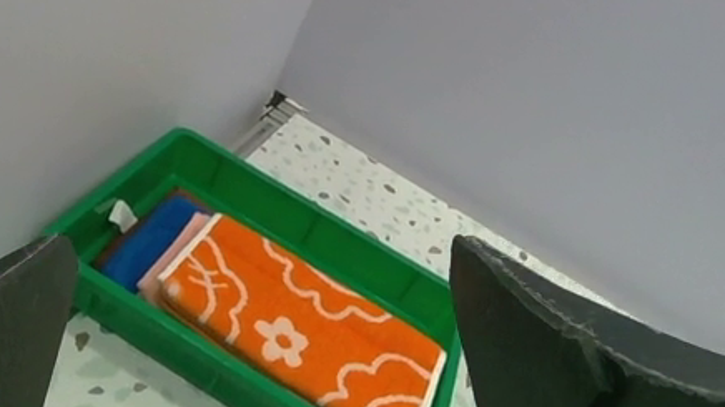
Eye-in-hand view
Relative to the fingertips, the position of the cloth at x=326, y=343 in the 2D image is lower.
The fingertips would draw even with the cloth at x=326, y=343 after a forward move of 15.9 cm.
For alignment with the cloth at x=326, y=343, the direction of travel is right.
